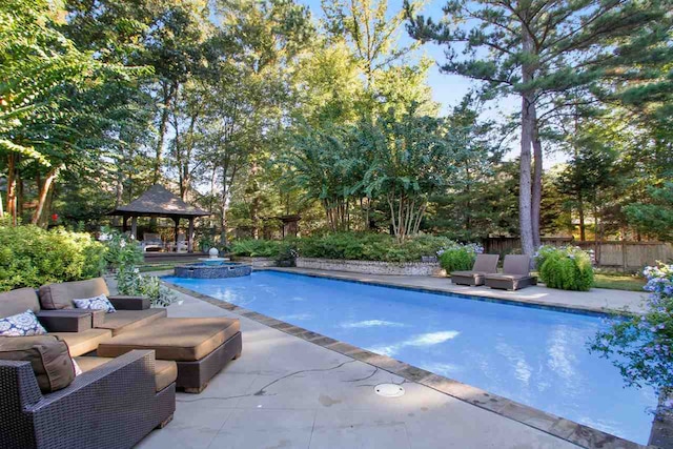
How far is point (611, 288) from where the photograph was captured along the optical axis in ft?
27.4

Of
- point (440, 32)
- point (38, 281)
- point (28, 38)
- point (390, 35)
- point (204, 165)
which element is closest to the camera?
point (38, 281)

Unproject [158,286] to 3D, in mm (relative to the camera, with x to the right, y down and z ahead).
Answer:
(-3440, 1198, 6449)

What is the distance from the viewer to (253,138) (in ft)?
64.5

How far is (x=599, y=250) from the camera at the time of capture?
520 inches

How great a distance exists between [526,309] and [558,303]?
0.59m

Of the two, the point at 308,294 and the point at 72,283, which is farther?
the point at 308,294

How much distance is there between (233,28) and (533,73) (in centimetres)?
1580

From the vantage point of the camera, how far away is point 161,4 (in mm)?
15695

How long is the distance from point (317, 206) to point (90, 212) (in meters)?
14.1

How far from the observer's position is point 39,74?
6.70 meters

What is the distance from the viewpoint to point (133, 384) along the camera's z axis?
211cm

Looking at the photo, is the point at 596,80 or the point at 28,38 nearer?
the point at 28,38

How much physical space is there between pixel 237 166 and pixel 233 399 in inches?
765

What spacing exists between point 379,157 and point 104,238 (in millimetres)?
8671

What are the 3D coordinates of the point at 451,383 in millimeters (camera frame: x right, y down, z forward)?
(1039, 1432, 3014)

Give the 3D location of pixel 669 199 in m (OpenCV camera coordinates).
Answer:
(8.12, -0.62, 8.16)

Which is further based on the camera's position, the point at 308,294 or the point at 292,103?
the point at 292,103

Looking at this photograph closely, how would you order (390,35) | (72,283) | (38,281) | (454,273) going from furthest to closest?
(390,35) → (454,273) → (38,281) → (72,283)

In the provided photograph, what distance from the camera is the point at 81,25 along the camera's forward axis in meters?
13.6

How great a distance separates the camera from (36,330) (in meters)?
3.07

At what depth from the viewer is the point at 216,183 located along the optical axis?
24.1 metres

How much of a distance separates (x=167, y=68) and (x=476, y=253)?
16.9 meters
